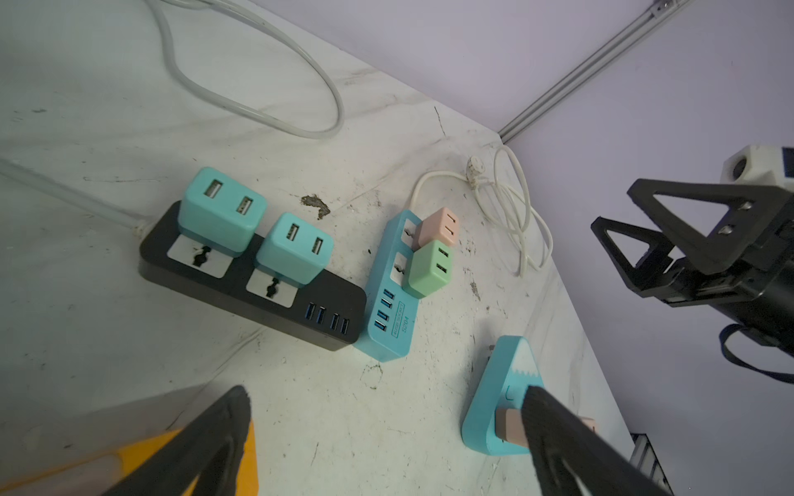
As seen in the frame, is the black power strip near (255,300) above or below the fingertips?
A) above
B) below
A
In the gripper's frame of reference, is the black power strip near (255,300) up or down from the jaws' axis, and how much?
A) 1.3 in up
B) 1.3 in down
B
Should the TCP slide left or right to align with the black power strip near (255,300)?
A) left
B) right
A
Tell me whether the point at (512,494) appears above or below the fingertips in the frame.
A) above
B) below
B
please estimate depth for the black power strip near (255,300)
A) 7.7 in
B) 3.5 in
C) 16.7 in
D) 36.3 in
A
